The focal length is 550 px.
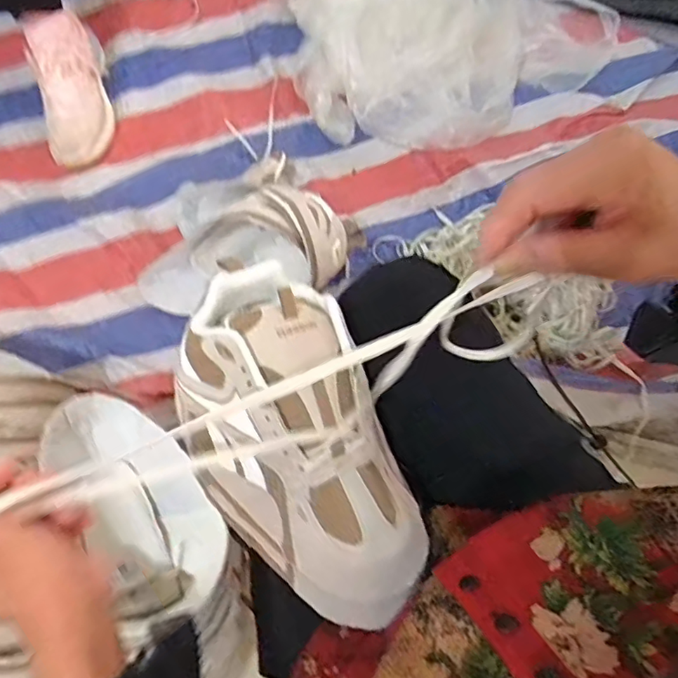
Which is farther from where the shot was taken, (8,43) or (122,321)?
(8,43)

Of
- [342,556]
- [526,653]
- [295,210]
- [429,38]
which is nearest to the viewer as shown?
[526,653]

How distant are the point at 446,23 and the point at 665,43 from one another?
424mm

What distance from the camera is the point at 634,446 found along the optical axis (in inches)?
31.97

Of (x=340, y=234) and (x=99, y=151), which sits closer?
(x=340, y=234)

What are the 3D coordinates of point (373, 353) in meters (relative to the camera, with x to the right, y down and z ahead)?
(0.019, 0.008, 0.307)

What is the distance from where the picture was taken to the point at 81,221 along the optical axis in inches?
34.59

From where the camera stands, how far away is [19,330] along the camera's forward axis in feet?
2.656

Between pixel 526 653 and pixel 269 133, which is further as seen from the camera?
pixel 269 133

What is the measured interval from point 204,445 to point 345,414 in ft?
0.369

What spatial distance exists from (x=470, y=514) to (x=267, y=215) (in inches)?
17.78

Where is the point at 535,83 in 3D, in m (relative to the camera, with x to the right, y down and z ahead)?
(0.349, -0.454, 0.984)

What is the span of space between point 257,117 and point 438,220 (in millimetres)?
347

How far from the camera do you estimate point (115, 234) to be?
87.6cm

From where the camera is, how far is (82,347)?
2.705 feet

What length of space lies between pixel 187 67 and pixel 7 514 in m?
0.866

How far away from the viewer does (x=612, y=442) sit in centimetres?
81.5

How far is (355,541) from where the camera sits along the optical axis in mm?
391

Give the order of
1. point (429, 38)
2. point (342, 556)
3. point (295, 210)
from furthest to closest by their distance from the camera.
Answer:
point (429, 38), point (295, 210), point (342, 556)

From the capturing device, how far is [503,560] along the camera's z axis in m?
0.322

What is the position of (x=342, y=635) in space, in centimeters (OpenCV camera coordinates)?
(0.2, 22.0, 41.0)

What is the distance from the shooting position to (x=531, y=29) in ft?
3.167

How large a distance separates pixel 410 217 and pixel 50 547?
2.409 ft
